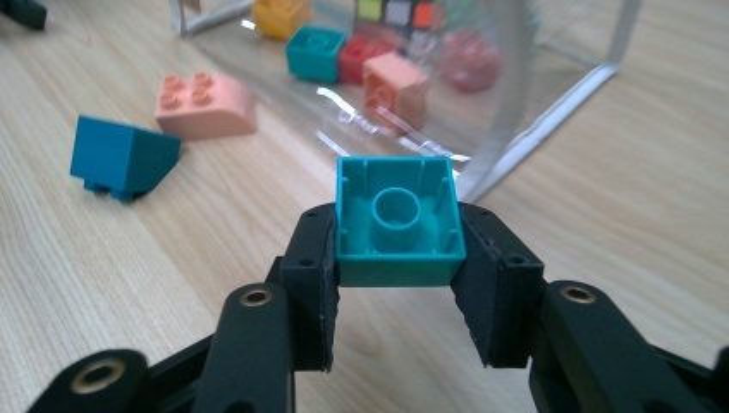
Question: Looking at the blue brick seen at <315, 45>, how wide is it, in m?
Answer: 0.032 m

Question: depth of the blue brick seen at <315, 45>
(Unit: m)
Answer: 0.227 m

